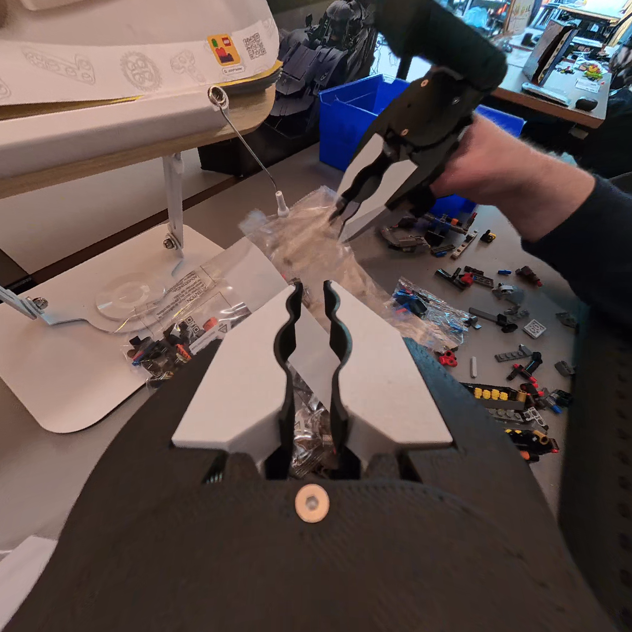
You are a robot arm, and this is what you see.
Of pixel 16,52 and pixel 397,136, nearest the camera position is pixel 16,52.
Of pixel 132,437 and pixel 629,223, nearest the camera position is pixel 132,437.
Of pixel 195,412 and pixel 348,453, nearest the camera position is pixel 195,412.
